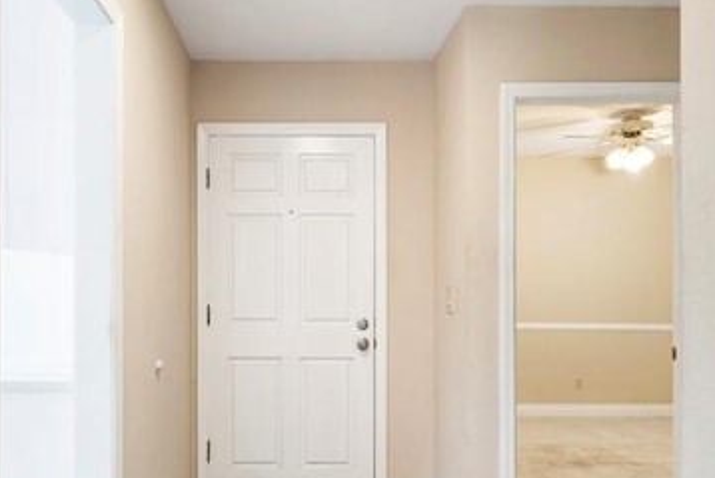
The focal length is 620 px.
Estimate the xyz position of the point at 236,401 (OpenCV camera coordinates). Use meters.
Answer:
(-0.69, 0.92, 3.40)

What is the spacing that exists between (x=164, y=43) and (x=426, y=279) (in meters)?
1.83

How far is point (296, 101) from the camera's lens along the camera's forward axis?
3526mm

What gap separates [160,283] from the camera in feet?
8.64

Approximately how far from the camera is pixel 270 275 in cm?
346

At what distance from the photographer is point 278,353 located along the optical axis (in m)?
3.44

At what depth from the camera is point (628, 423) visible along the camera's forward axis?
5.87 m

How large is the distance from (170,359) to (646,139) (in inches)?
175

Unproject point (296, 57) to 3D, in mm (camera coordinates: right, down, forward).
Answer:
(-347, -994, 3470)

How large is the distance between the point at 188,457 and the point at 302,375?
0.77 meters

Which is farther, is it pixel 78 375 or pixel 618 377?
pixel 618 377

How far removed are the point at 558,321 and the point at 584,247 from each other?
76 centimetres

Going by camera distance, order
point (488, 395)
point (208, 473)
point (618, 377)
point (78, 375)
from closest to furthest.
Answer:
point (78, 375) < point (488, 395) < point (208, 473) < point (618, 377)

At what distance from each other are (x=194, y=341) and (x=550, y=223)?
4.03m

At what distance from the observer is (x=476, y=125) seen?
2872mm

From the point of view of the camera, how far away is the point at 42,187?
2.05 meters

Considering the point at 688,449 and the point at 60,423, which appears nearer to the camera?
the point at 688,449

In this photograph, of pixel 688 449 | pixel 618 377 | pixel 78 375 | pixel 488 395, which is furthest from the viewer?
pixel 618 377

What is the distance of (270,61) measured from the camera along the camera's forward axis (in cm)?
351

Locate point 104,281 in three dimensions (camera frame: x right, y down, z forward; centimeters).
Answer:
(-80, 13, 189)

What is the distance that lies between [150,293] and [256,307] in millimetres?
1057

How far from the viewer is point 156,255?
2568 millimetres
